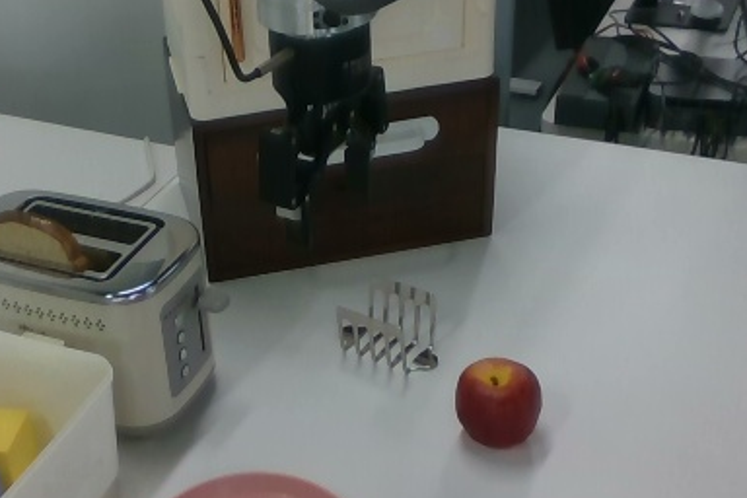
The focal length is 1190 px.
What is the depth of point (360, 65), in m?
0.86
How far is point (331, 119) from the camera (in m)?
0.89
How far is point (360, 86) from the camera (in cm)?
86.6
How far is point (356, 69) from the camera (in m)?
0.86
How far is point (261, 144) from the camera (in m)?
0.86
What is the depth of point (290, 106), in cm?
87.3
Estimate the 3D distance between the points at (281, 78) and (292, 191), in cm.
8.3
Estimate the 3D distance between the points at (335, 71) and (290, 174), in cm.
8.1
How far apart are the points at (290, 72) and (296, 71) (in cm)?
0.6
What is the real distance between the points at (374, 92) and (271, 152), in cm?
12.5
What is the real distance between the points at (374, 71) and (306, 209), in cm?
12.8
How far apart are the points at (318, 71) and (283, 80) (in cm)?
3.1
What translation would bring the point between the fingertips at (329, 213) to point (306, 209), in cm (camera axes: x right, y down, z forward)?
-2.2, -0.2, -5.4
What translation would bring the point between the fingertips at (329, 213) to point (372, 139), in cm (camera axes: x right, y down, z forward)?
3.4, -5.9, 0.0
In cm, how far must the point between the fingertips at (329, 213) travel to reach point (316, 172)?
7.4
